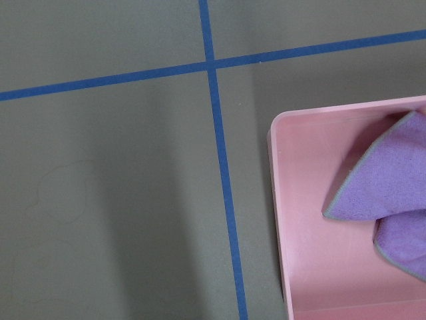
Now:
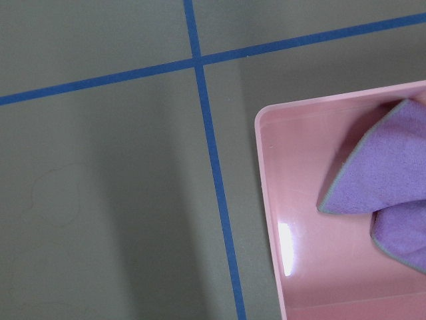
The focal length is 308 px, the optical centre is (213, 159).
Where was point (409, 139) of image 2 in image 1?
[415, 149]
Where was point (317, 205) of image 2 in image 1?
[323, 210]
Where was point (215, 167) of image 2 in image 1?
[224, 169]
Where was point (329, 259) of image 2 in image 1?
[332, 264]
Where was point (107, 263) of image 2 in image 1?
[111, 261]
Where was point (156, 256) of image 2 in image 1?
[161, 256]
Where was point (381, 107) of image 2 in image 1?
[388, 118]
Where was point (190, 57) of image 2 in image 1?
[203, 60]
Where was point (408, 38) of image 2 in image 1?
[416, 52]
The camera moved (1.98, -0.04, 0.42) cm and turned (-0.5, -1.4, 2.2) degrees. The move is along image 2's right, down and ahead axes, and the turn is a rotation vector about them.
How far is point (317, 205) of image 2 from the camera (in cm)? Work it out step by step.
In image 1: (323, 210)
Lens distortion: small
Without the rotation = (323, 210) rotated by (0.5, 1.4, -2.2) degrees = (333, 203)
Shift in x = 333 − 317 = 16 px
Pixels from centre = 333 − 213 = 120 px
Depth = (focal length × move right − pixels from centre × move ahead) / shift = (308 × 1.98 − 120 × 0.42) / 16 = (609.84 − 50.4) / 16 = 559.44 / 16 = 35.0 cm
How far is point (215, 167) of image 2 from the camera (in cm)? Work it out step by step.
In image 1: (224, 169)
Lens distortion: small
Without the rotation = (224, 169) rotated by (0.5, 1.4, -2.2) degrees = (232, 166)
Shift in x = 232 − 215 = 17 px
Pixels from centre = 232 − 213 = 19 px
Depth = (focal length × move right − pixels from centre × move ahead) / shift = (308 × 1.98 − 19 × 0.42) / 17 = (609.84 − 7.98) / 17 = 601.86 / 17 = 35.4 cm
